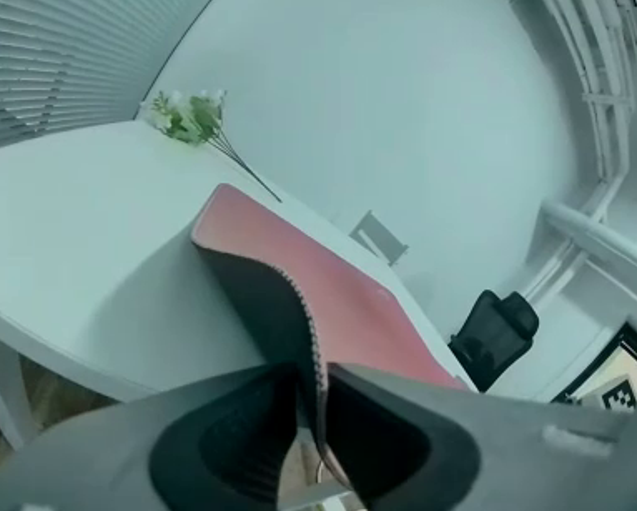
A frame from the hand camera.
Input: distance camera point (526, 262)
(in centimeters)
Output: 214.9 cm
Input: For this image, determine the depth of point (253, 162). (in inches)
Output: 48.6 in
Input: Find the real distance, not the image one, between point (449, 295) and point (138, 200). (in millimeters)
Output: 2340 mm
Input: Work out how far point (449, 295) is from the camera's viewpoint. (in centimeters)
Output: 208.6 cm
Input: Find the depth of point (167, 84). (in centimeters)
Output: 82.5 cm
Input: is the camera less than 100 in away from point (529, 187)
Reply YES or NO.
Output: YES
